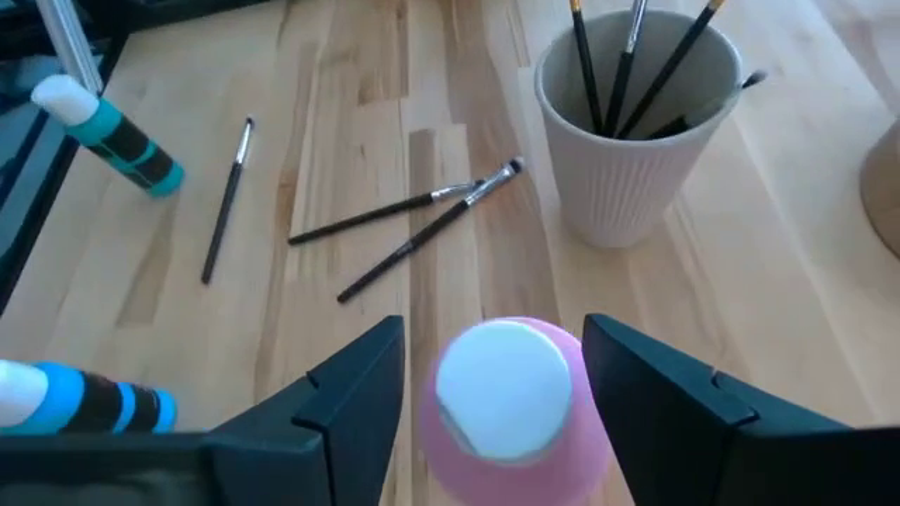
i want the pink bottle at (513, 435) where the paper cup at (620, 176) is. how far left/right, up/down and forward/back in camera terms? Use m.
right by 0.060 m, up by 0.067 m, forward by 0.111 m

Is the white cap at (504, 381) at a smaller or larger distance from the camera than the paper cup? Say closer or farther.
closer

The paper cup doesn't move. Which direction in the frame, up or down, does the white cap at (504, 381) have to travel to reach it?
up

